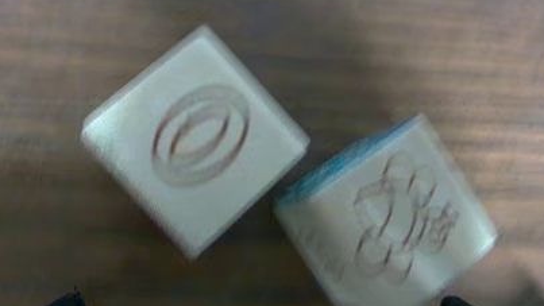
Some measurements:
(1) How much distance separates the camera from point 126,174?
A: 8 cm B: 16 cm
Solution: A
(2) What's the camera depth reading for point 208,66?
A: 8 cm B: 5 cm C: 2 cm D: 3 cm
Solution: A
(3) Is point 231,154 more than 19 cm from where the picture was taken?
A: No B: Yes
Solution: A
